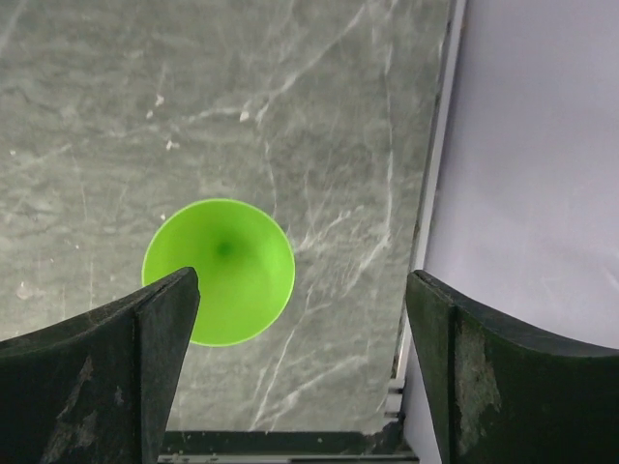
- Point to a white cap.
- The camera can't see the white cap from here.
